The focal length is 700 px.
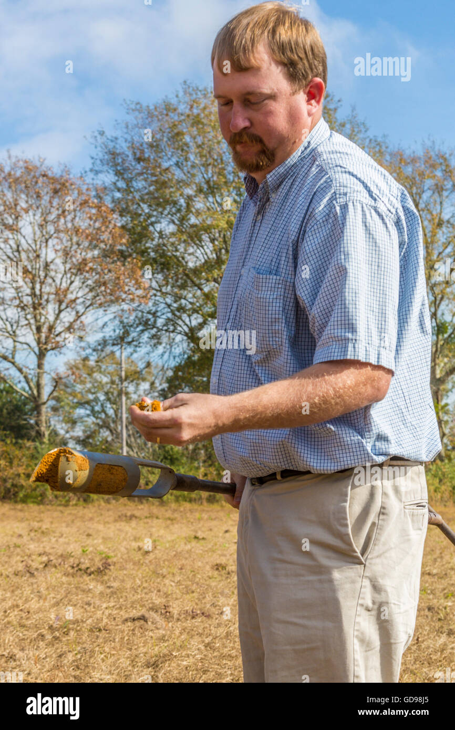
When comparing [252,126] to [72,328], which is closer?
[252,126]

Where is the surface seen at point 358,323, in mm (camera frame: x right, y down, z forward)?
(283, -89, 1517)

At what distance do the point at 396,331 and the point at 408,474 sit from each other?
0.39 m

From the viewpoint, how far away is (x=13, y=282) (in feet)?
48.4

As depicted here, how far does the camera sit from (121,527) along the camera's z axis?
11.0 meters

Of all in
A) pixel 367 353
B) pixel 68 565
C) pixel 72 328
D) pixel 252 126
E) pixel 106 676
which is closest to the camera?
pixel 367 353

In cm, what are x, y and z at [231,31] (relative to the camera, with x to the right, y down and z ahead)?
(1, -85, 178)

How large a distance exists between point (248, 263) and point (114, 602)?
4858 millimetres

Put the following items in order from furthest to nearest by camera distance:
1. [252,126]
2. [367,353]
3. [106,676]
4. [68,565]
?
[68,565] → [106,676] → [252,126] → [367,353]

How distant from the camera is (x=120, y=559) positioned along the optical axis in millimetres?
7777

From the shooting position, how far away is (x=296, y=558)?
5.66 ft

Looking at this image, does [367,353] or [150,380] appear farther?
[150,380]

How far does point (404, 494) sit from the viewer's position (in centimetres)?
178

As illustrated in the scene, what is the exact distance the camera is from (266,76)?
5.66ft

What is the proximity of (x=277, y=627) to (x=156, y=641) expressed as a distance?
366 cm

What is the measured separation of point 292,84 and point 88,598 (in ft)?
17.5

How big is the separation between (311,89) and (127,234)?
14908 millimetres

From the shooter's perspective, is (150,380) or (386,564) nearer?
(386,564)

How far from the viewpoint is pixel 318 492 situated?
5.65ft

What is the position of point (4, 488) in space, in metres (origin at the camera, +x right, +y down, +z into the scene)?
(-4.69, 2.61, 14.73)

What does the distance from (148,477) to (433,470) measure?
21.1ft

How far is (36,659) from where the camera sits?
15.1ft

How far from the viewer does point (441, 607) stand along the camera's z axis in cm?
607
